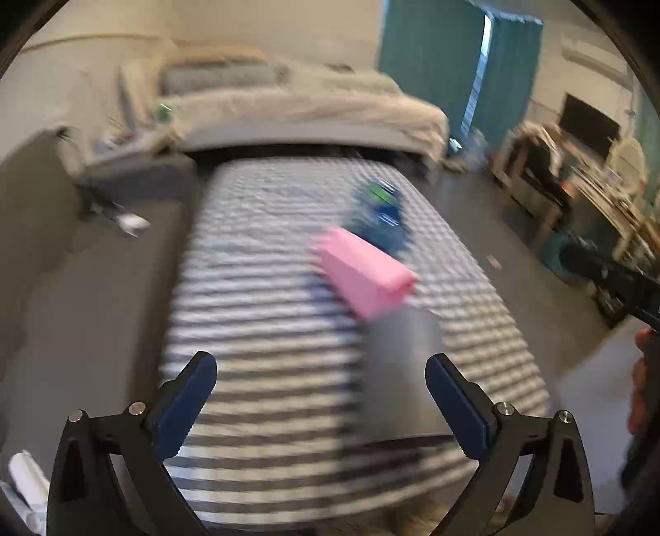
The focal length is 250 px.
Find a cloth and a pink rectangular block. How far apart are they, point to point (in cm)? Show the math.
Cloth: pixel (271, 453), depth ≈ 15.9 cm
Pink rectangular block: pixel (374, 283), depth ≈ 21.1 cm
Gap in the image plane ≈ 15.3 cm
Depth gap = 21.1 - 15.9 = 5.2 cm
Distance = √(gap in the image plane² + depth gap²) = √(15.3² + 5.2²) = 16.2 cm
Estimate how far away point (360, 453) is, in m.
0.164
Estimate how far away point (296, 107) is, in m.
1.248
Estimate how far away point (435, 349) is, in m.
0.167
